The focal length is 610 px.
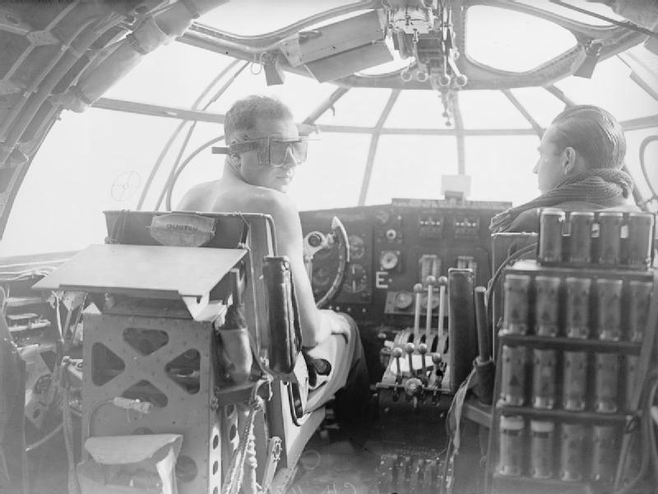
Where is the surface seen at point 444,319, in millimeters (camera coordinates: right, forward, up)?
(611, 3242, -383)

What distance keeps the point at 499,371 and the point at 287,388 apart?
0.79 meters

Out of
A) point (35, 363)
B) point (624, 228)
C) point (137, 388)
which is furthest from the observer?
point (35, 363)

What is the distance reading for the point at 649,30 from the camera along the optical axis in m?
2.18

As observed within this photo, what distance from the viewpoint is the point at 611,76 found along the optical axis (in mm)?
4719

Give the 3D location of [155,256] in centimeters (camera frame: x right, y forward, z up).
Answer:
(-46, 162, -2)

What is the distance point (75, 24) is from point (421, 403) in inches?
77.5

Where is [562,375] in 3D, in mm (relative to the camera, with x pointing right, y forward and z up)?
(518, 1362, -285)

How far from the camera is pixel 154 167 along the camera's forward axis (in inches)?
215

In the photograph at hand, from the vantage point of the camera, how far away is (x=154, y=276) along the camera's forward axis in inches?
59.8

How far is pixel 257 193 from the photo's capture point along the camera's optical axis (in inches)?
75.5

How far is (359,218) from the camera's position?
343 centimetres

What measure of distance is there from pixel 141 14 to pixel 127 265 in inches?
45.4

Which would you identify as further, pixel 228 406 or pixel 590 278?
pixel 228 406

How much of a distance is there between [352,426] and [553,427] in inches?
57.4

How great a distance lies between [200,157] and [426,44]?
9.30 ft

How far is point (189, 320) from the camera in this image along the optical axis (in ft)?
5.14

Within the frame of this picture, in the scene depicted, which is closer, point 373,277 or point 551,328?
point 551,328

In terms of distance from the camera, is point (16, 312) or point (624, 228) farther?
point (16, 312)

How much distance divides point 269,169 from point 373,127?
4.03 metres

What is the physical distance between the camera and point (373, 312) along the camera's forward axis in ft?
11.2

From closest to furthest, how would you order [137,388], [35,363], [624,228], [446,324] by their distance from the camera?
[624,228] < [137,388] < [35,363] < [446,324]

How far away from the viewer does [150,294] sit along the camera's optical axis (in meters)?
1.47
